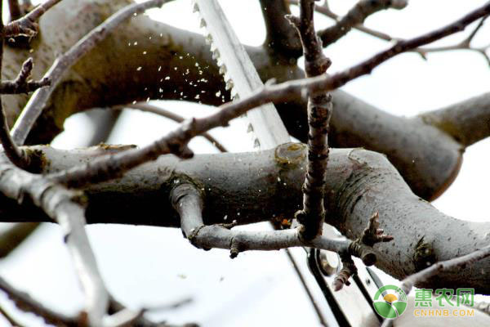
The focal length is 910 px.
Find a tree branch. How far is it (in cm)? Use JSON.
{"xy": [243, 238], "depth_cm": 77.4}
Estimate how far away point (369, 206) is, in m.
0.902
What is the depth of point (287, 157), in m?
0.941
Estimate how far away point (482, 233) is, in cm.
79.4
